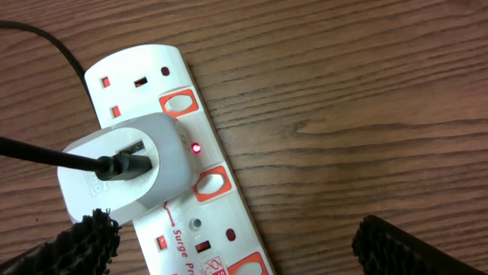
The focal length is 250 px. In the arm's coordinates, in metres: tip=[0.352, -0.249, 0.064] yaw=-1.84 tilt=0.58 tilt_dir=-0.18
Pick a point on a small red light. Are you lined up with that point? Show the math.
Small red light: at (195, 146)
Going straight down, the gripper lands at: (247, 208)
Error right in the picture ≈ -0.031 m
Error up in the picture ≈ 0.037 m
Picture right, in the arm's axes = (cos(yaw), sin(yaw)) = (cos(-1.84), sin(-1.84)) = (-0.266, -0.964)
Picture up, in the arm's axes = (-sin(yaw), cos(yaw)) = (0.964, -0.266)
Move = error right * picture right + error up * picture up = -0.031 * (-0.266, -0.964) + 0.037 * (0.964, -0.266) = (0.044, 0.020) m
Goal = tip + move = (0.352, -0.249) + (0.044, 0.020) = (0.396, -0.229) m
Distance to move = sqrt(0.044^2 + 0.020^2) = 0.048 m
Lined up (within 0.02 m)? 0.048 >= 0.02, so no
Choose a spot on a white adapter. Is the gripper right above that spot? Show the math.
White adapter: at (130, 197)
Going straight down, the gripper lands at: (247, 208)
Error right in the picture ≈ -0.052 m
Error up in the picture ≈ 0.009 m
Picture right, in the arm's axes = (cos(yaw), sin(yaw)) = (cos(-1.84), sin(-1.84)) = (-0.266, -0.964)
Picture up, in the arm's axes = (-sin(yaw), cos(yaw)) = (0.964, -0.266)
Move = error right * picture right + error up * picture up = -0.052 * (-0.266, -0.964) + 0.009 * (0.964, -0.266) = (0.023, 0.048) m
Goal = tip + move = (0.352, -0.249) + (0.023, 0.048) = (0.375, -0.201) m
Distance to move = sqrt(0.023^2 + 0.048^2) = 0.053 m
Lined up (within 0.02 m)? 0.053 >= 0.02, so no
